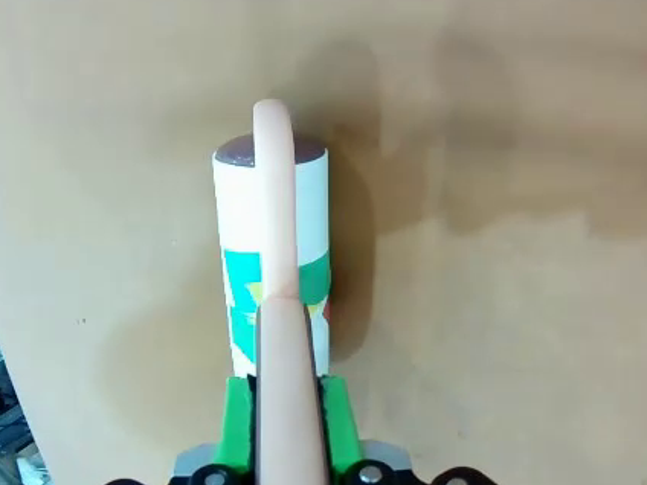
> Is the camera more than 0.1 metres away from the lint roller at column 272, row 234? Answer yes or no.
Yes.
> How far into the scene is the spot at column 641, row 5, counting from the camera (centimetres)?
13.7 centimetres.
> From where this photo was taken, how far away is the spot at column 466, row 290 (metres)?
0.204 metres.
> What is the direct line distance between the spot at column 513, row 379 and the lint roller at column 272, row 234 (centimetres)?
11.2 centimetres.
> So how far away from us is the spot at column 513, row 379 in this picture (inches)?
8.1 inches.
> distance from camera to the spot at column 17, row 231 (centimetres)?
38.9 centimetres.
